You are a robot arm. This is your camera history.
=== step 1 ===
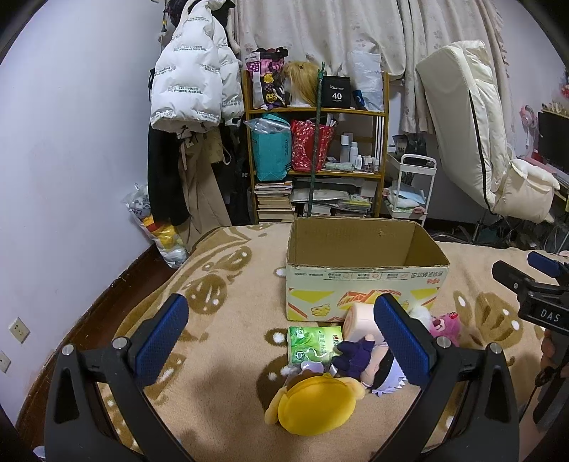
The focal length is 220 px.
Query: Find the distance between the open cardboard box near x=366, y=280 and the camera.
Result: About 263 mm.
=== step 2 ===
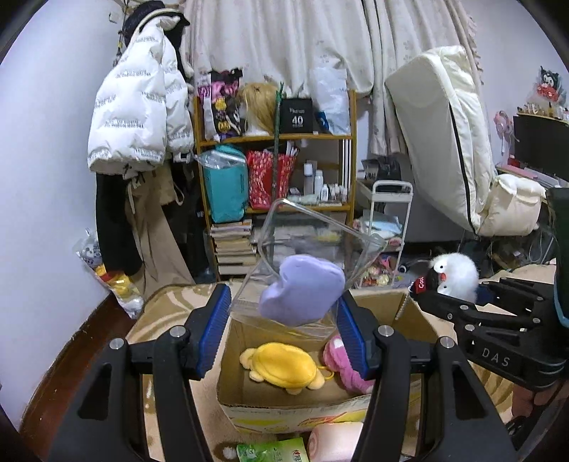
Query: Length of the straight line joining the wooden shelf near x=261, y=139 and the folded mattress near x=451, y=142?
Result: About 750 mm.
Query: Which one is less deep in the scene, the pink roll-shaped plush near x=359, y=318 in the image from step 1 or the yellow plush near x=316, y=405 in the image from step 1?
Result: The yellow plush.
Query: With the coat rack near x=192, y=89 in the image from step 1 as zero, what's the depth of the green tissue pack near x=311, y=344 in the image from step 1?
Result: About -362 mm.
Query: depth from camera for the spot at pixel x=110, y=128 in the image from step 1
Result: About 730 mm.
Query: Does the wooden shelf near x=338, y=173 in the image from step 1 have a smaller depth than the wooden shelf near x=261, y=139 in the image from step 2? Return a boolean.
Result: False
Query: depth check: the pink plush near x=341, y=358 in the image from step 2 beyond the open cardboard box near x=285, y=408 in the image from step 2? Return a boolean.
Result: True
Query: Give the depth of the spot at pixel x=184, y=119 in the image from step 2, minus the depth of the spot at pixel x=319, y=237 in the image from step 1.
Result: 308 mm.
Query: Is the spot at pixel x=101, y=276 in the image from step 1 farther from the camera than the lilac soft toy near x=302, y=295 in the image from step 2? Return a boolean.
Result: True
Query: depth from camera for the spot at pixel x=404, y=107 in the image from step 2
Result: About 788 mm.
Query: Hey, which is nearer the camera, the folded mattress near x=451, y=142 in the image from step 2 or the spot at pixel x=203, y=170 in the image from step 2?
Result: The folded mattress near x=451, y=142 in the image from step 2.
